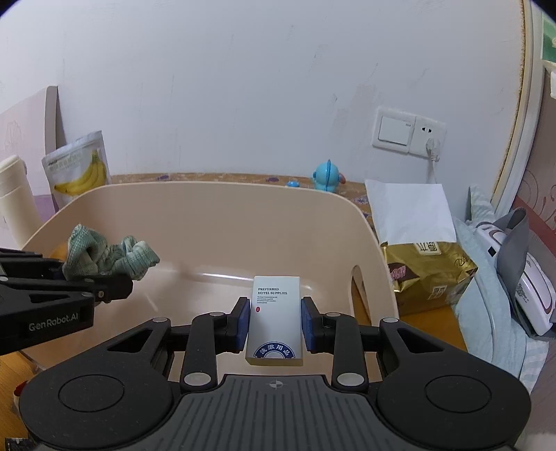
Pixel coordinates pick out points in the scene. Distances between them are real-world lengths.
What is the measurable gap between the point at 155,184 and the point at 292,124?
33.5cm

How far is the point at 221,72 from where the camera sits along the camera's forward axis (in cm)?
41.8

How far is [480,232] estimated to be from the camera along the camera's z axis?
0.36m

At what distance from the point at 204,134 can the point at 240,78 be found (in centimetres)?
14.3

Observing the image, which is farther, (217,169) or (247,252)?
(217,169)

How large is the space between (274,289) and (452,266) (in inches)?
8.62

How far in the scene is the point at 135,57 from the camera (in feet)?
1.25

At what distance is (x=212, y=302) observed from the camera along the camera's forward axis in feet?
0.88

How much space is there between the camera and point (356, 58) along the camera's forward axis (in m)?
0.38

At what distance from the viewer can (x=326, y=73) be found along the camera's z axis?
0.41 meters

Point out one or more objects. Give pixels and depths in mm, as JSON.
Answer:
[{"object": "gold bag", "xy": [427, 274], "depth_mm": 226}]

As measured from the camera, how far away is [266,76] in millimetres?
420

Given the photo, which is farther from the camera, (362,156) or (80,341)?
(362,156)

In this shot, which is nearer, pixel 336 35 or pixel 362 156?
pixel 336 35

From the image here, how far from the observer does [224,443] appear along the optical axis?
37 millimetres

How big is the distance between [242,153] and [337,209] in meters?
0.36

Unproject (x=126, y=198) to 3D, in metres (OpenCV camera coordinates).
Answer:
(-0.165, -0.050, 0.250)

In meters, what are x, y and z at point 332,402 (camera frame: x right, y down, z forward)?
(0.012, 0.035, 0.049)
